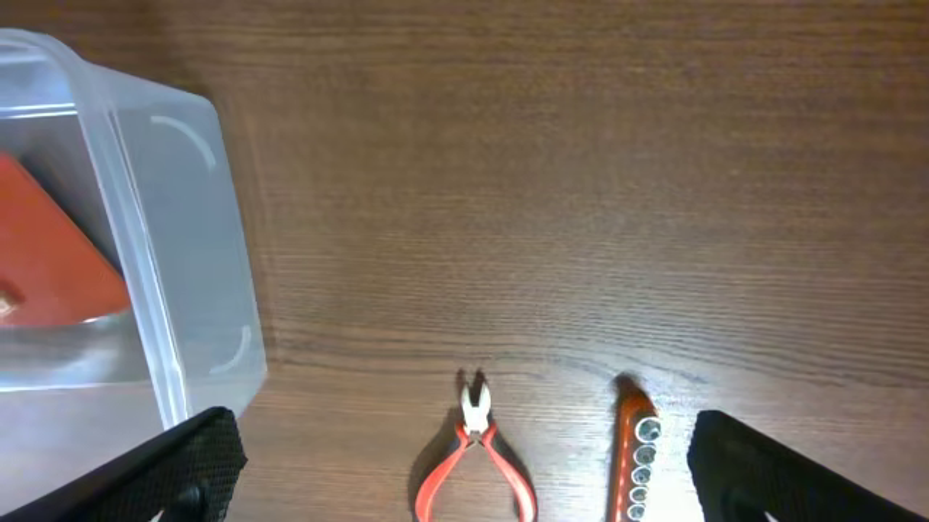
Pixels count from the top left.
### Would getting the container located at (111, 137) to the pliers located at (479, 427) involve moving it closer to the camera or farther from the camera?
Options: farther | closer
farther

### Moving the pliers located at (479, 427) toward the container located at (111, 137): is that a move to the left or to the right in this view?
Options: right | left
left

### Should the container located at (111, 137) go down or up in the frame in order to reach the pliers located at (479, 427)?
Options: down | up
down

